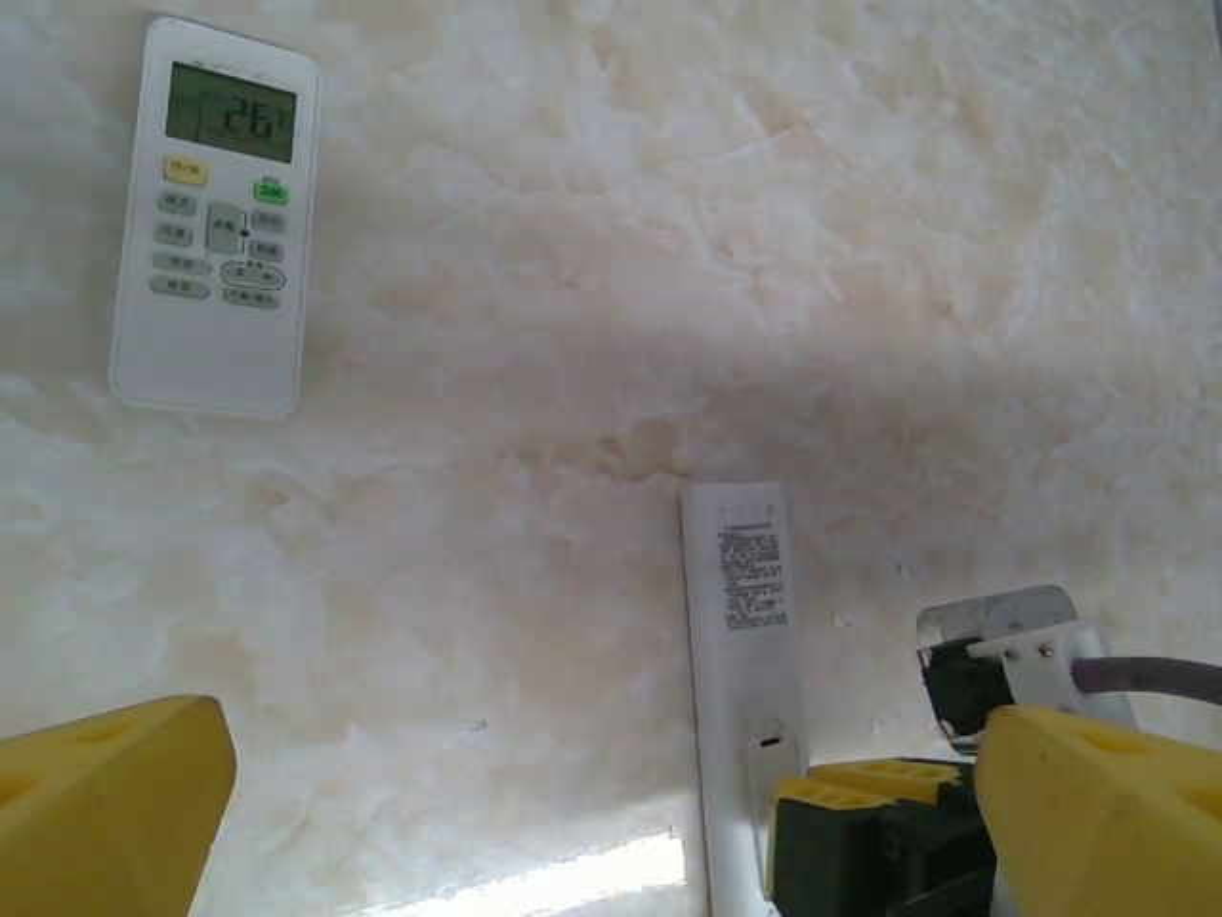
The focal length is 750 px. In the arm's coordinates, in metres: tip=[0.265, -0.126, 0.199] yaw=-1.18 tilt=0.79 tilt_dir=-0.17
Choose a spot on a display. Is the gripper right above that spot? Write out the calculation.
Display: pixel (226, 113)
Where the gripper would land: (344, 654)
Offset right in the image ≈ -0.054 m
Offset up in the image ≈ 0.177 m
Image right, in the arm's axes = (cos(yaw), sin(yaw)) = (cos(-1.18), sin(-1.18)) = (0.381, -0.925)
Image up, in the arm's axes = (-sin(yaw), cos(yaw)) = (0.925, 0.381)
Move = offset right × image right + offset up × image up = -0.054 × (0.381, -0.925) + 0.177 × (0.925, 0.381) = (0.143, 0.117) m
Target = tip + move = (0.265, -0.126) + (0.143, 0.117) = (0.408, -0.009) m
Length of the move = √(0.143² + 0.117²) = 0.185 m
Lined up (within 0.02 m)? 0.185 ≥ 0.02, so no
